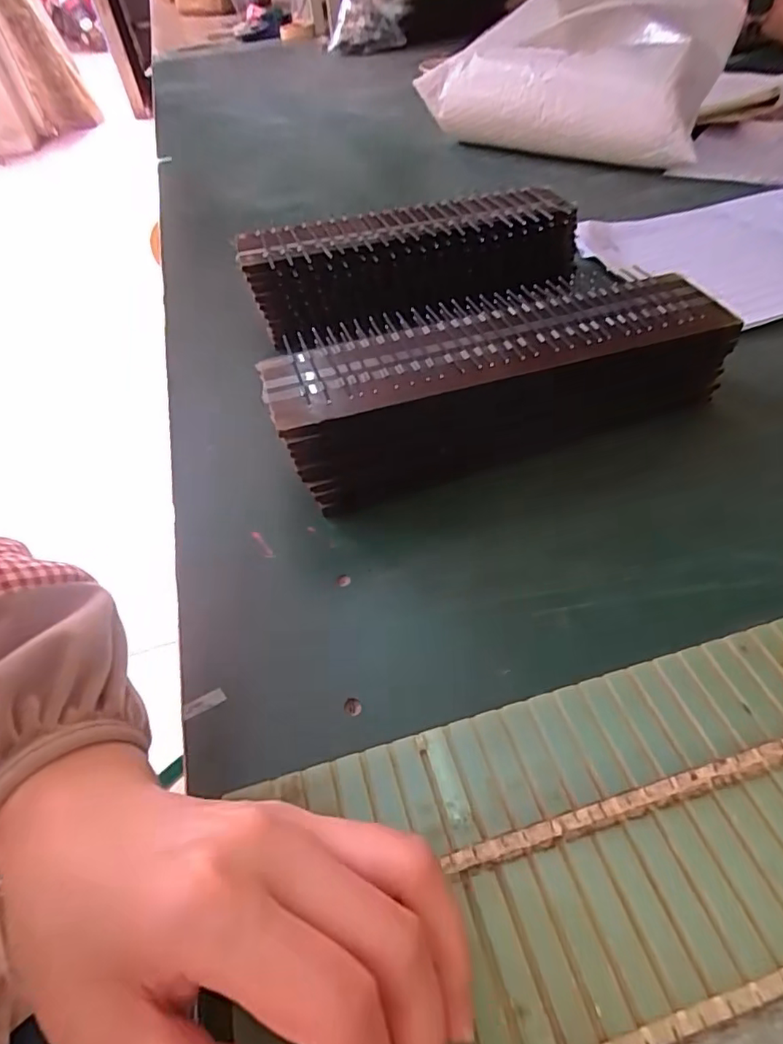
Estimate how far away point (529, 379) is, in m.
0.305
